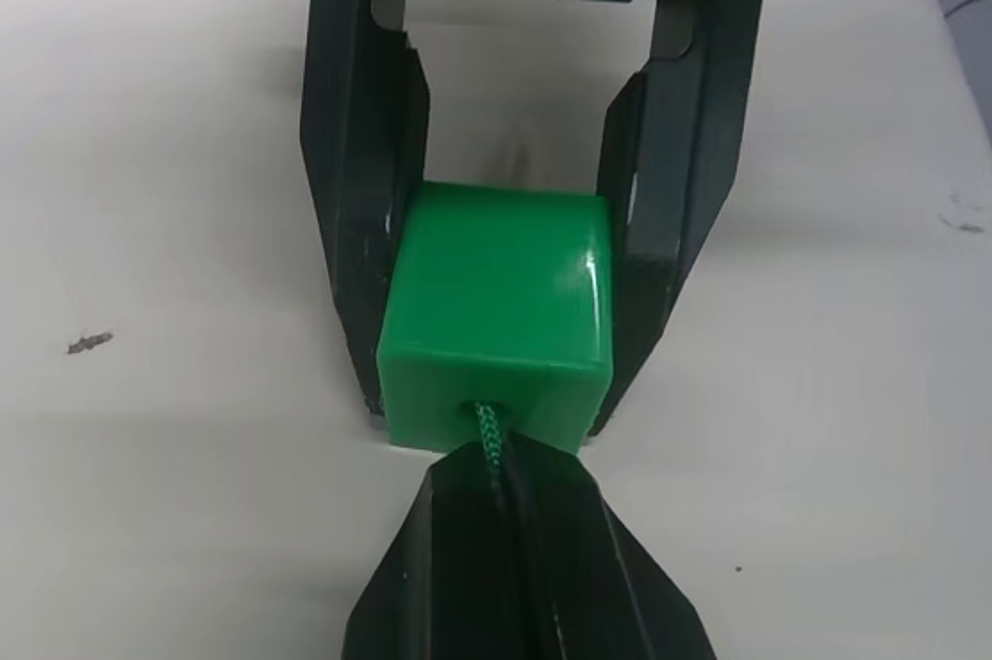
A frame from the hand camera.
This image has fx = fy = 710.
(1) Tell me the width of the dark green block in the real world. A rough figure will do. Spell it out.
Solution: Twenty-nine millimetres.
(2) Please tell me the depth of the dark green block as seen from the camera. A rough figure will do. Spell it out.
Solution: Eighty-nine millimetres.
